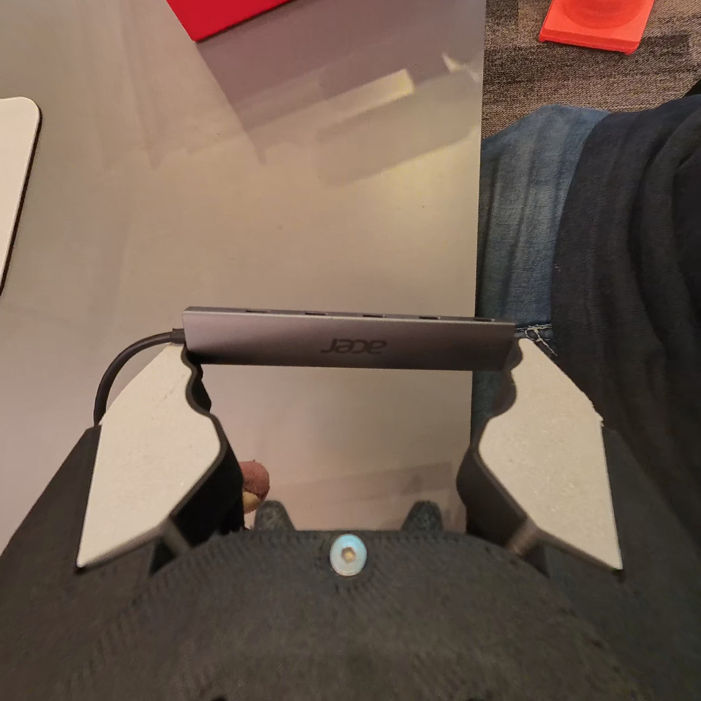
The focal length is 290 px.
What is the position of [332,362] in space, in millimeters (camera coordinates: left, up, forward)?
(7, -5, 115)

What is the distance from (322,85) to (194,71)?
5.00 inches

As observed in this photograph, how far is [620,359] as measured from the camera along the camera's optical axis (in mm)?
173

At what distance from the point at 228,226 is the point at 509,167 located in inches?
9.84

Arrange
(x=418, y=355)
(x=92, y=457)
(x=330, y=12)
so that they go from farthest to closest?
(x=330, y=12) → (x=418, y=355) → (x=92, y=457)

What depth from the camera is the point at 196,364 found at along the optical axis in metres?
0.113

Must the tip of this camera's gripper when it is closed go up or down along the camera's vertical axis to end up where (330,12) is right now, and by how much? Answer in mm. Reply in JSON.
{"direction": "up", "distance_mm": 287}

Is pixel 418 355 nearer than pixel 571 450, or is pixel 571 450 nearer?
pixel 571 450

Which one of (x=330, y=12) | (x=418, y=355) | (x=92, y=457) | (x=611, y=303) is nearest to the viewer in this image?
(x=92, y=457)

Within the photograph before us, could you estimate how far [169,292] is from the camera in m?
0.239

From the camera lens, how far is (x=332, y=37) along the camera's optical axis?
0.836 feet

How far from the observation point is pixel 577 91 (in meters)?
0.950

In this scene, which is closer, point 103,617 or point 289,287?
point 103,617

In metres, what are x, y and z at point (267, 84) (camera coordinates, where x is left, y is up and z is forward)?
(0.073, 0.233, 0.257)

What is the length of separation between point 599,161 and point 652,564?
287 millimetres

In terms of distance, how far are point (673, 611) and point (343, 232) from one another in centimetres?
22.9

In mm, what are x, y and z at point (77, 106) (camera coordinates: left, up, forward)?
(266, 238, 287)

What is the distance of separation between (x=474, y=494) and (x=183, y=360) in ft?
0.319

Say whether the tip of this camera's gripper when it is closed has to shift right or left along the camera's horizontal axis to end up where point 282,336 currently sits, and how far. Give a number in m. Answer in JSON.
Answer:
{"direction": "left", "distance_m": 0.026}

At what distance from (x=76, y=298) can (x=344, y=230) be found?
0.236 m

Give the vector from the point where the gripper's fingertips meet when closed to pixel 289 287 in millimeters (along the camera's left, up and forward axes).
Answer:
(47, 37, 82)

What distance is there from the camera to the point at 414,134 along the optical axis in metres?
0.229

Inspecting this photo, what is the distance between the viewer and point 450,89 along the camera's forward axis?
231mm

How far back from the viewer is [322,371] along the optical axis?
21.1 centimetres

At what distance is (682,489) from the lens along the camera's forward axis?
0.154m

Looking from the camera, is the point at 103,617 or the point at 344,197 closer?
the point at 103,617

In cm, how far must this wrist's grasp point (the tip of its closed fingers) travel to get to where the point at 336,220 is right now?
12.4
